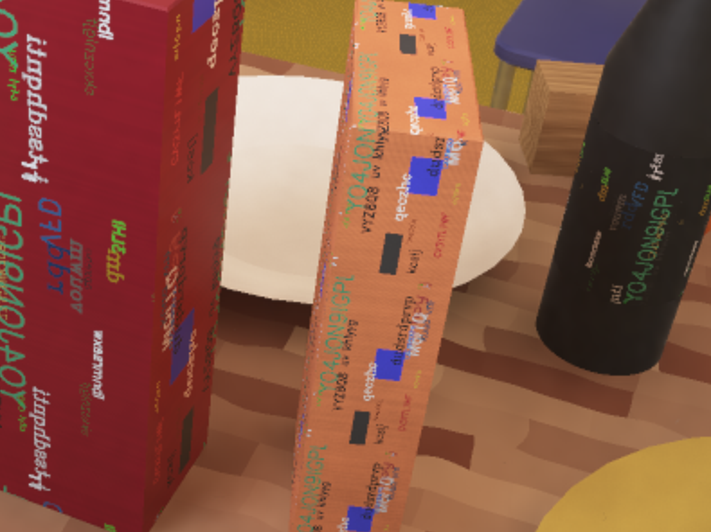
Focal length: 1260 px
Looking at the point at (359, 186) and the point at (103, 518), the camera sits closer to the point at (359, 186).
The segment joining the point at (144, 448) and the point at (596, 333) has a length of 23 centimetres.
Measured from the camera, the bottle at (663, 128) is 51 centimetres away.
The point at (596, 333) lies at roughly 57 centimetres from the camera.
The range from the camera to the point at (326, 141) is 72 centimetres.
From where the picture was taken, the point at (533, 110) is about 73 centimetres away.
